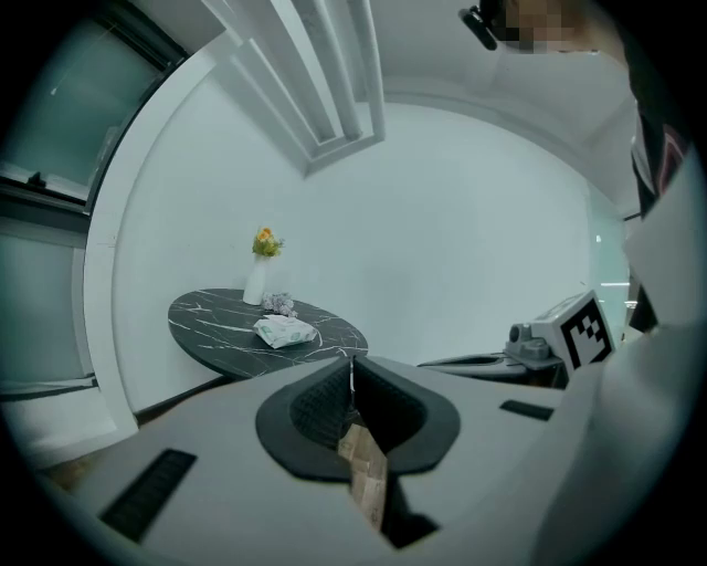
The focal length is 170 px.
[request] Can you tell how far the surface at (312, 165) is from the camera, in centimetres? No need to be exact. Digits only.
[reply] 116
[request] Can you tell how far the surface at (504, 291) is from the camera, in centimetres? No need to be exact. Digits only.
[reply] 80
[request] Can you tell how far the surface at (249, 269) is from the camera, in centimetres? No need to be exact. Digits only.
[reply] 94
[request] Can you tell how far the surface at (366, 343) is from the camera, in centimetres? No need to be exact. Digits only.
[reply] 68
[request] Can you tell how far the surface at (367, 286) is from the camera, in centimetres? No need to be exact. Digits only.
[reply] 99
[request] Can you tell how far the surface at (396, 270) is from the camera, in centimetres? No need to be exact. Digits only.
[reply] 96
